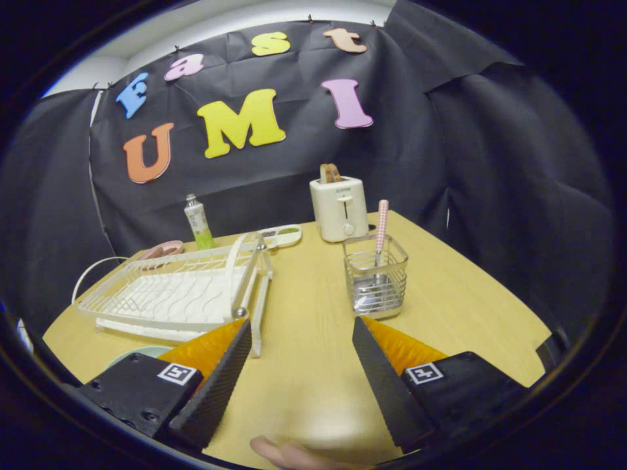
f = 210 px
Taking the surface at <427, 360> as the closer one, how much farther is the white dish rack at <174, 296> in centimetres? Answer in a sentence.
Depth-wise, the white dish rack at <174, 296> exceeds the surface at <427, 360> by 26.5 centimeters.
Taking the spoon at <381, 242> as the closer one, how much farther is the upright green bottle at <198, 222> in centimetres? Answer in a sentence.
Depth-wise, the upright green bottle at <198, 222> exceeds the spoon at <381, 242> by 29.3 centimeters.
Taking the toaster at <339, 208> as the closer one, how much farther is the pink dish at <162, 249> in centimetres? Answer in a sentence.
Depth-wise, the pink dish at <162, 249> exceeds the toaster at <339, 208> by 16.9 centimeters.
